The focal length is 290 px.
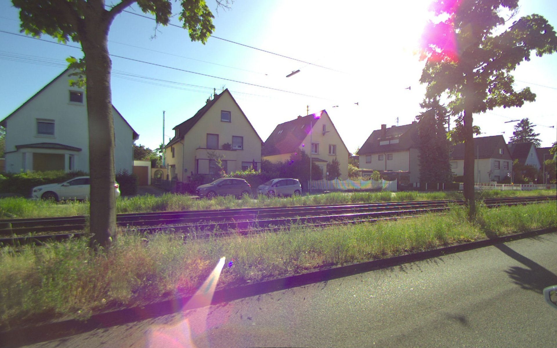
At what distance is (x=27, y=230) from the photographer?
7113 mm

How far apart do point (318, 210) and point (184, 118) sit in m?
25.5

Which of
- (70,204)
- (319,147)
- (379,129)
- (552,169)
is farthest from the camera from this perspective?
(552,169)

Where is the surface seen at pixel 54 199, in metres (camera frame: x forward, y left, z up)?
(10.52, 8.33, -0.84)

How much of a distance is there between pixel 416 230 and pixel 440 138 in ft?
142

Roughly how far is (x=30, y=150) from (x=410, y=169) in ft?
159

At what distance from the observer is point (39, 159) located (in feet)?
73.7

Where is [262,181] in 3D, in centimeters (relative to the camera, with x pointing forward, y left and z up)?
(2327, 147, -40)

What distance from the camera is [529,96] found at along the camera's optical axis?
944cm

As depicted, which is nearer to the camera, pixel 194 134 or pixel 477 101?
pixel 477 101

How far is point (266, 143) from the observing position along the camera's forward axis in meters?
44.5

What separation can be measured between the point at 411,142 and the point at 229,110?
30600 mm

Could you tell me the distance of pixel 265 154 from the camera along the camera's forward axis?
42.9 metres

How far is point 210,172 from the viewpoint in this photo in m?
24.9

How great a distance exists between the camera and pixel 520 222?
8.51 m

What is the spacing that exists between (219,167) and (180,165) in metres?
6.85

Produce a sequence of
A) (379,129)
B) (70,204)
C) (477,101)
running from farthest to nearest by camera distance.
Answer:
(379,129)
(70,204)
(477,101)

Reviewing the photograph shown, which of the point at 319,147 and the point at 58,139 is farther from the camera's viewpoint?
the point at 319,147

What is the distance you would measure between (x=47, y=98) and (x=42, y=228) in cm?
2206

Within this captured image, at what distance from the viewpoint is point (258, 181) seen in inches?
918

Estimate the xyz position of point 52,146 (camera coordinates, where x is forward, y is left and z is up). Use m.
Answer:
(22.67, 18.14, 2.24)

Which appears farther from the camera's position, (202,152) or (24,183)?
(202,152)

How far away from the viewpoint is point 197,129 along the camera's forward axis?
29.7 m
